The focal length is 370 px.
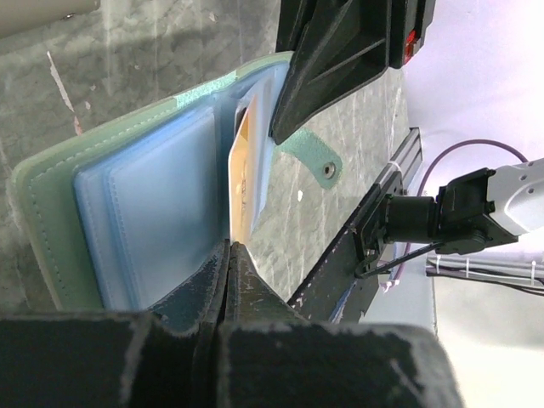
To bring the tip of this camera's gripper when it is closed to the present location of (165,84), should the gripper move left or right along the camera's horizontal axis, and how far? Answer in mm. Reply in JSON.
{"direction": "left", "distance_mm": 43}

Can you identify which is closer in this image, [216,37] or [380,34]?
[380,34]

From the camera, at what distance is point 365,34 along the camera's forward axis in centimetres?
20.5

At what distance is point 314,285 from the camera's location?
356 mm

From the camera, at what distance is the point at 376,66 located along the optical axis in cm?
21.9

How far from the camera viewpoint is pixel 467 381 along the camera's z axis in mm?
1153

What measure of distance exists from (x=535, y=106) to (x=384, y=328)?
737mm

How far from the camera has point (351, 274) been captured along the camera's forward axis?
1.430ft

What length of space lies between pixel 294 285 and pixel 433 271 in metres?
0.586

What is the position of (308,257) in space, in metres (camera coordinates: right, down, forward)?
(0.034, 0.050, 0.345)

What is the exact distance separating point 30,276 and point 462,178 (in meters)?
0.457

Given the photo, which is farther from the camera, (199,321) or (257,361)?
(199,321)

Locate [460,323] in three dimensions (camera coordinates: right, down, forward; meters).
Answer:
(0.529, 0.337, 1.062)

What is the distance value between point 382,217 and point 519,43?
0.370 metres

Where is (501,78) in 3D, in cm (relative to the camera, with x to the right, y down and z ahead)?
(37.4, -20.5, 62.2)

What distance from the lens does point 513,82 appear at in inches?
24.29

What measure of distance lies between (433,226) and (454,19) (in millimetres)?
372

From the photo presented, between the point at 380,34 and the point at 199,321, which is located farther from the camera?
the point at 380,34

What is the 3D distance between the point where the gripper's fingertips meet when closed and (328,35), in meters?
0.117

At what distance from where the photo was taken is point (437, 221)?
18.22 inches

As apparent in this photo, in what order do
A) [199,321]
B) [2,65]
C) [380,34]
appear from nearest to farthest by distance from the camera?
[199,321]
[2,65]
[380,34]

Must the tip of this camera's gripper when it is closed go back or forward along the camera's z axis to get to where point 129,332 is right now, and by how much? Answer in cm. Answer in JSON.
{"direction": "back", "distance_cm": 11.6}

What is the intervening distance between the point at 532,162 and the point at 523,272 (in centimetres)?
42.8

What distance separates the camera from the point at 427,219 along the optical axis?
1.528 ft

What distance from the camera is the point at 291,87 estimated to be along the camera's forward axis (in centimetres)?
19.5

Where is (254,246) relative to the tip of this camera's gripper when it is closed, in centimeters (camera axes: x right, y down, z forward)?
(0.3, 1.3, 12.4)

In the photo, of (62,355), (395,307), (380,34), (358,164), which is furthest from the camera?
(395,307)
